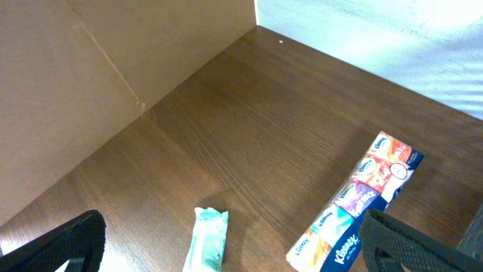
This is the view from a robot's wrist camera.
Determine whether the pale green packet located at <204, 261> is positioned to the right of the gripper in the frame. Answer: Nope
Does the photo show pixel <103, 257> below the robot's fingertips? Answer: Yep
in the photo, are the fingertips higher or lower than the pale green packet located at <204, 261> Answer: Higher
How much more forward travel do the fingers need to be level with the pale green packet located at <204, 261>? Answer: 0.175 m
